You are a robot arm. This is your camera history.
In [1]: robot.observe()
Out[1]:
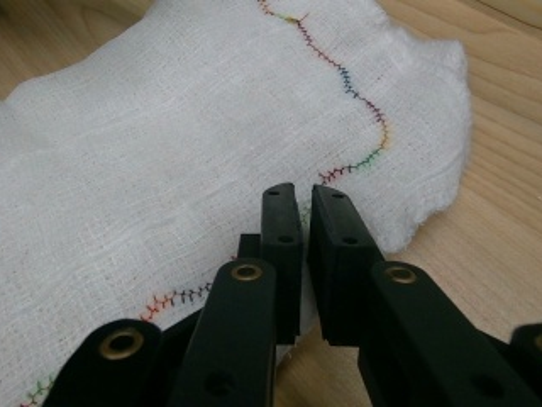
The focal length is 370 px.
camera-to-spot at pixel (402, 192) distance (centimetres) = 10.0
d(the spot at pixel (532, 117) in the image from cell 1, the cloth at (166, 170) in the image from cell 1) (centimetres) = 13.5
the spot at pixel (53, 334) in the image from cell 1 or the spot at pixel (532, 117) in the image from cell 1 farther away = spot at pixel (532, 117) in the image from cell 1
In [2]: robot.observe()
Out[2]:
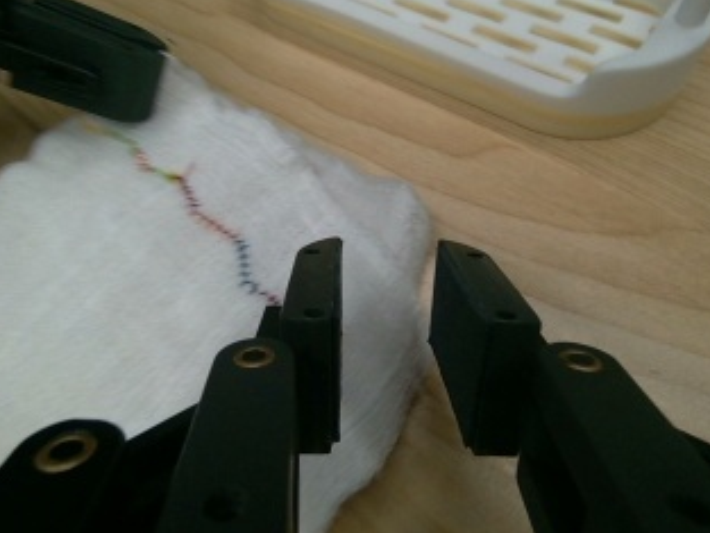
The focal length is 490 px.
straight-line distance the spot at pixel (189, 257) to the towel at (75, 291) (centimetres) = 3.2
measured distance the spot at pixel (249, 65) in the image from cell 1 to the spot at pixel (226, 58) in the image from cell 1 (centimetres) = 1.0
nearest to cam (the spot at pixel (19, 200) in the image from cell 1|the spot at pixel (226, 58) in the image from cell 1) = spot at pixel (19, 200) in the image from cell 1
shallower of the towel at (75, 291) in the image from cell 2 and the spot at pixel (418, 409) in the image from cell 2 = spot at pixel (418, 409) in the image from cell 2
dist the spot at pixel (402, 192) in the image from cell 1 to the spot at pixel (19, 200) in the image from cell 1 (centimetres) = 10.6
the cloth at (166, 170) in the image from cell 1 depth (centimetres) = 11.1
